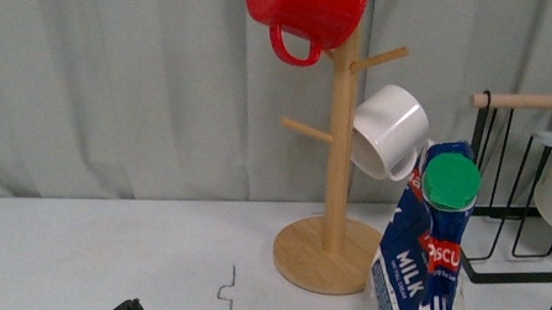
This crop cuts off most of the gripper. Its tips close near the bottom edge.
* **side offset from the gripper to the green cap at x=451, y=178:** 8.0 cm right
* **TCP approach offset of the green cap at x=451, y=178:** 16.2 cm
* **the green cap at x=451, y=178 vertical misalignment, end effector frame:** 5.4 cm down
